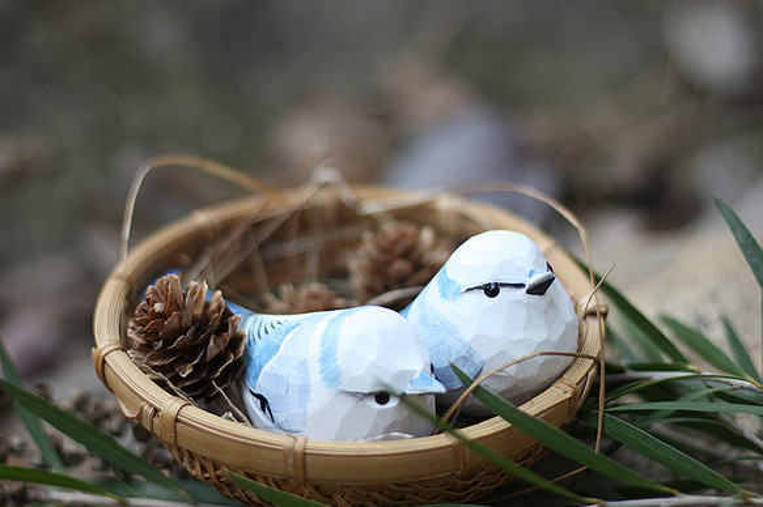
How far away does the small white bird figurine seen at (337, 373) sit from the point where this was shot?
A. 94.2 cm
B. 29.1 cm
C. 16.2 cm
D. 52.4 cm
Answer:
B
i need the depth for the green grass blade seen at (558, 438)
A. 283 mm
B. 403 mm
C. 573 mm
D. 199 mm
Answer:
A
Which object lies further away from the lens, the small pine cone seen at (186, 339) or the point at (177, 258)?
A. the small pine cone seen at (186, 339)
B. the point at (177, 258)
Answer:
B
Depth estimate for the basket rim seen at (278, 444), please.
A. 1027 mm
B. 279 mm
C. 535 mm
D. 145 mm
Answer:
B
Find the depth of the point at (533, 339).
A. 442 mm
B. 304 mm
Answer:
B
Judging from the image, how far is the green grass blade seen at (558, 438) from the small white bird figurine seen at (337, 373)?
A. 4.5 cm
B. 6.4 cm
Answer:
B
